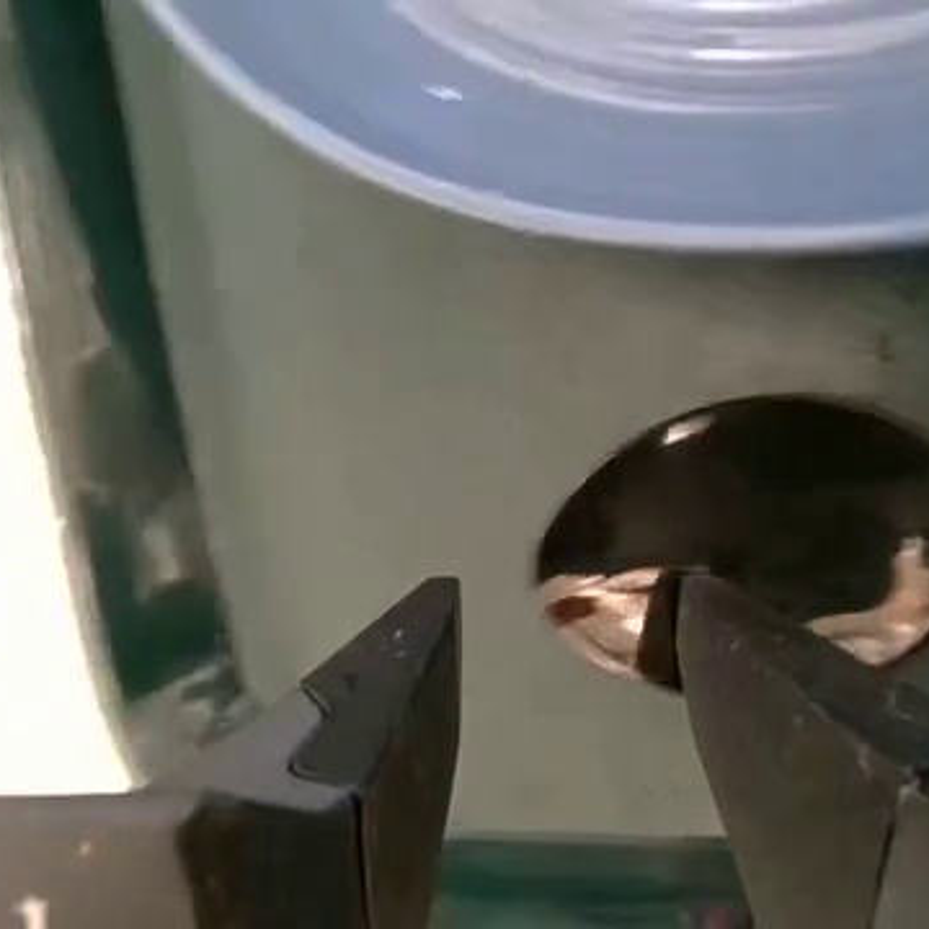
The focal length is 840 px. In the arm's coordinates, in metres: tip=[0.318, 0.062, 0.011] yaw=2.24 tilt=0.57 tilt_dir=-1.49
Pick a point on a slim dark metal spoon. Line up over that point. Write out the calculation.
Slim dark metal spoon: at (788, 527)
Spot straight below the gripper: (642, 591)
Gap right in the picture ≈ 0.021 m
Gap up in the picture ≈ 0.011 m
Picture right, in the arm's axes = (cos(yaw), sin(yaw)) = (cos(2.24), sin(2.24)) = (-0.620, 0.784)
Picture up, in the arm's axes = (-sin(yaw), cos(yaw)) = (-0.784, -0.620)
Move = gap right × picture right + gap up × picture up = 0.021 × (-0.620, 0.784) + 0.011 × (-0.784, -0.620) = (-0.022, 0.010) m
Goal = tip + move = (0.318, 0.062) + (-0.022, 0.010) = (0.296, 0.072) m
Distance to move = √((-0.022)² + 0.010²) = 0.024 m
Already lined up (within 0.02 m)? 0.024 ≥ 0.02, so no
